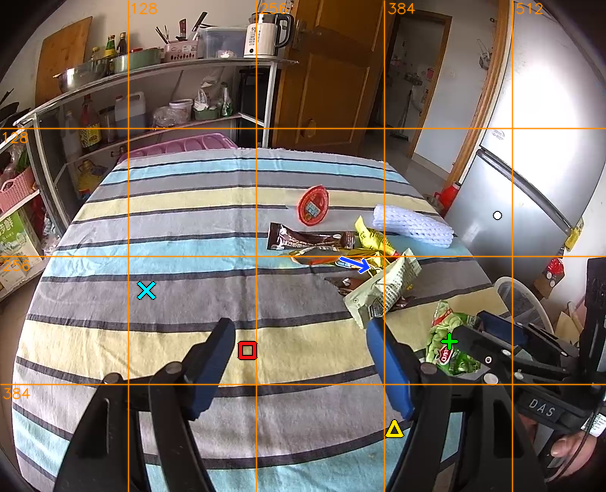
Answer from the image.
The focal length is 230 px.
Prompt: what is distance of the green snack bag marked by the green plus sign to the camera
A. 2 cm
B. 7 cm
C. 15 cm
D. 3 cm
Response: C

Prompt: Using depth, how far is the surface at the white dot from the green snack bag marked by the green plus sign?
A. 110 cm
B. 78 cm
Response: B

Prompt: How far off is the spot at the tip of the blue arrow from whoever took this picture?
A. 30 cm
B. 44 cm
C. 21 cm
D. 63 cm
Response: C

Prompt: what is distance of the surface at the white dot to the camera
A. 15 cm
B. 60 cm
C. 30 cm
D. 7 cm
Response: B

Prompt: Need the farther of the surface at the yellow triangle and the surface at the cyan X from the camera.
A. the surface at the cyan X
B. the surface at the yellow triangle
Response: A

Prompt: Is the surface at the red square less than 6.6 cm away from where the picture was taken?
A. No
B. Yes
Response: A

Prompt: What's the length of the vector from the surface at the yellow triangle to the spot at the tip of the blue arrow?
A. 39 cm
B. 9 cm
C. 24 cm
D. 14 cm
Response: D

